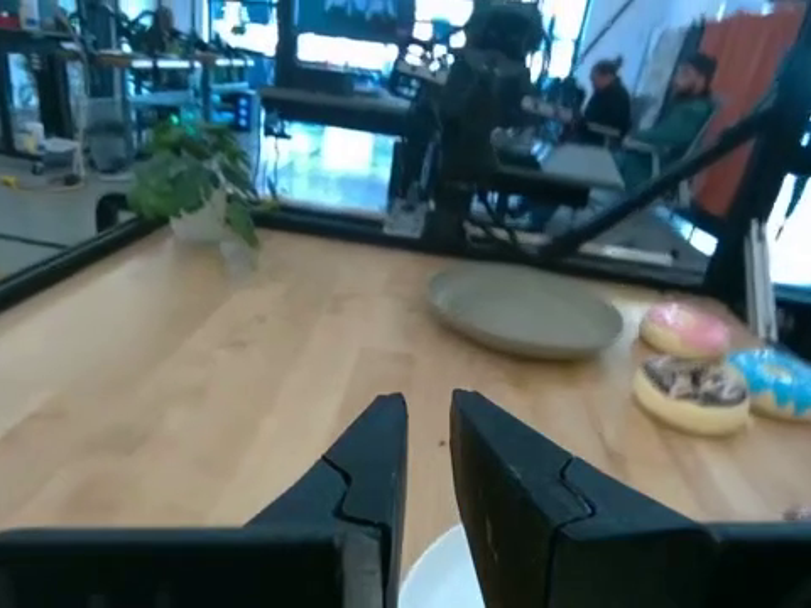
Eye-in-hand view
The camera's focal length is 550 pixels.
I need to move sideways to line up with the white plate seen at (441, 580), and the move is 2 cm right.
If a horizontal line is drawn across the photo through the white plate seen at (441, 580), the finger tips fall above it.
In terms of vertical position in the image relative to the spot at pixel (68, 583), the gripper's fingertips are further up.
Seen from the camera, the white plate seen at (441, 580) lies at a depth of 24 cm.
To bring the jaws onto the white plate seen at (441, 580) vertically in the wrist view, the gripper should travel 14 cm down.
